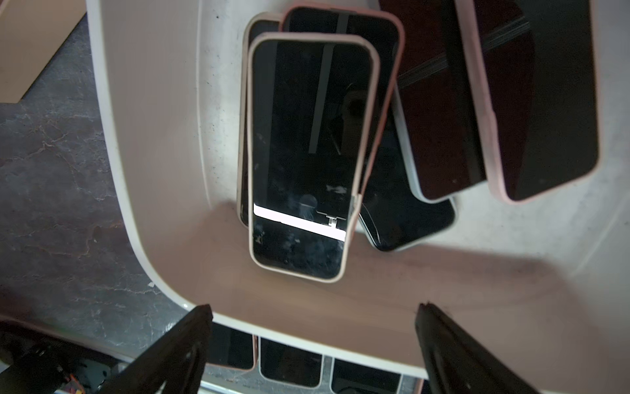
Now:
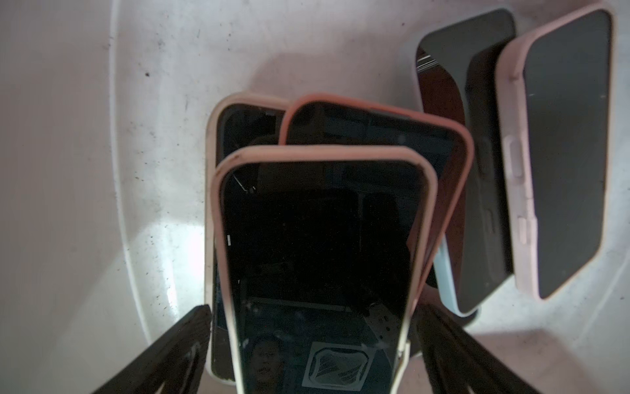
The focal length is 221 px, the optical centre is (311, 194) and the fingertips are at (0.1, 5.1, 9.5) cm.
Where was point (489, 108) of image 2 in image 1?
[452, 21]
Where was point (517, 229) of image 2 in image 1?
[482, 129]
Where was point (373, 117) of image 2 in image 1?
[340, 18]
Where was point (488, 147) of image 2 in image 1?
[455, 56]
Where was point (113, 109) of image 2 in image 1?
[199, 37]
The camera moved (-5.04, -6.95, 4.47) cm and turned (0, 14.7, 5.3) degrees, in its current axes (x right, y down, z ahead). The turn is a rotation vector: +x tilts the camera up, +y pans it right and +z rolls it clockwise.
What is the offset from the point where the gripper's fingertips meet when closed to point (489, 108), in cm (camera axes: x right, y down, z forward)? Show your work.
In image 1: (452, 21)
Lens distortion: small
Corrected for the turn = (452, 21) rotated by (0, -14.7, -5.3) degrees = (368, 31)
Disparity in x = 368 - 489 = -121 px
Pixels from centre = 368 - 311 = 57 px
Depth = (focal length * move right - pixels from centre * move ahead) / disparity = (221 * (-5.04) - 57 * 4.47) / (-121) = (-1113.84 - 254.79) / (-121) = -1368.63 / (-121) = 11.3 cm
Right of the camera: about 9.2 cm
Down from the camera: about -4.1 cm
From the fingertips = (right, down, depth) - fingertips = (9.2, -4.1, 11.3) - (0.1, 5.1, 9.5) = (9.1, -9.2, 1.8) cm
Would closing now pinch that exact spot? no
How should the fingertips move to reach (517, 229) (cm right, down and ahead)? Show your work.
In image 1: (482, 129)
Lens distortion: small
Corrected for the turn = (482, 129) rotated by (0, -14.7, -5.3) degrees = (400, 127)
Disparity in x = 400 - 517 = -117 px
Pixels from centre = 400 - 311 = 89 px
Depth = (focal length * move right - pixels from centre * move ahead) / disparity = (221 * (-5.04) - 89 * 4.47) / (-117) = (-1113.84 - 397.83) / (-117) = -1511.67 / (-117) = 12.9 cm
Right of the camera: about 12.1 cm
Down from the camera: about 1.9 cm
From the fingertips = (right, down, depth) - fingertips = (12.1, 1.9, 12.9) - (0.1, 5.1, 9.5) = (12.0, -3.2, 3.4) cm
Would closing now pinch that exact spot? no
